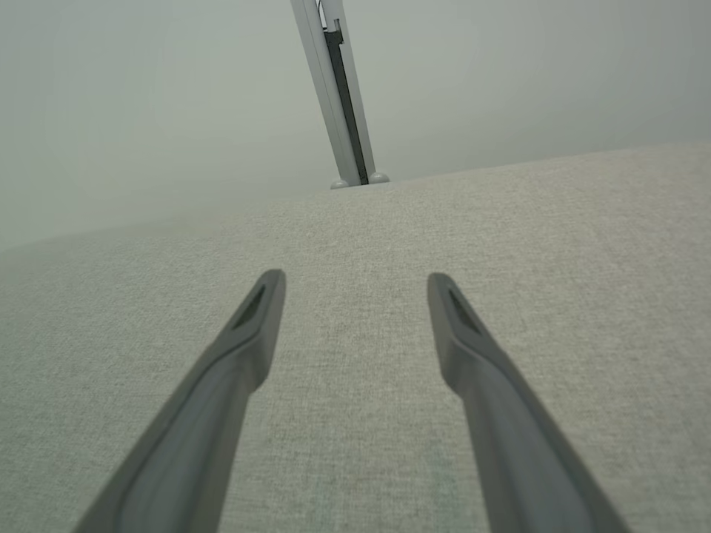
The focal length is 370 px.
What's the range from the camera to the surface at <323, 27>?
Its depth is about 0.561 meters.
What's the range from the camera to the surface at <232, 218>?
Its depth is about 0.396 meters.
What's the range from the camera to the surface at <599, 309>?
Its depth is about 0.190 meters.
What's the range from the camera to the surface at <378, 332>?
Its depth is about 0.210 meters.
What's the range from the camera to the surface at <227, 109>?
Its depth is about 0.652 meters.
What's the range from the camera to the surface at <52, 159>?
Its depth is about 0.748 meters.
